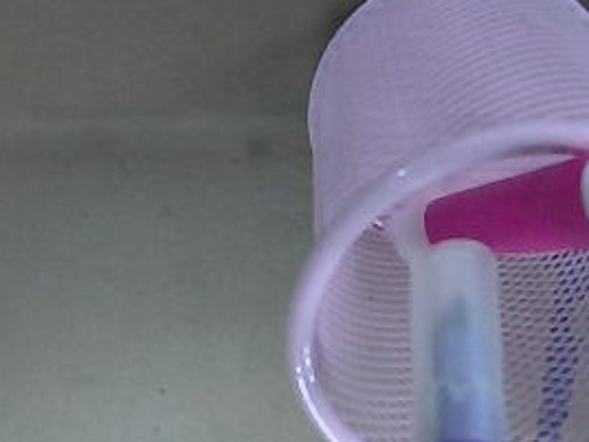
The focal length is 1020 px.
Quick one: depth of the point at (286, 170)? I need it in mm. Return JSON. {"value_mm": 281}
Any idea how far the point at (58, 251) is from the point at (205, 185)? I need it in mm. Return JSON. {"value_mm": 48}
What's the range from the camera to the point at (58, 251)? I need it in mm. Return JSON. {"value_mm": 296}
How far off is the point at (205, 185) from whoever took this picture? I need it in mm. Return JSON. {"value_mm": 284}
